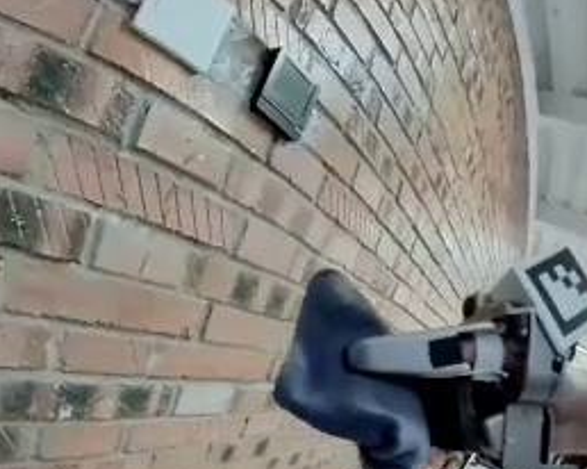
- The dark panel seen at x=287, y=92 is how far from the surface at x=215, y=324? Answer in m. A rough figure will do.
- 0.31 meters
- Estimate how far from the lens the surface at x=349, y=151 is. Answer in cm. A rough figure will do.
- 59 centimeters
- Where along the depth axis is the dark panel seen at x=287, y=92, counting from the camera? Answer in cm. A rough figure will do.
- 44 centimeters
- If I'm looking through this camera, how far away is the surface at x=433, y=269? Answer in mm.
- 1089 millimeters
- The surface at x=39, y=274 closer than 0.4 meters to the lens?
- Yes
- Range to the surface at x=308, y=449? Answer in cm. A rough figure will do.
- 78 centimeters
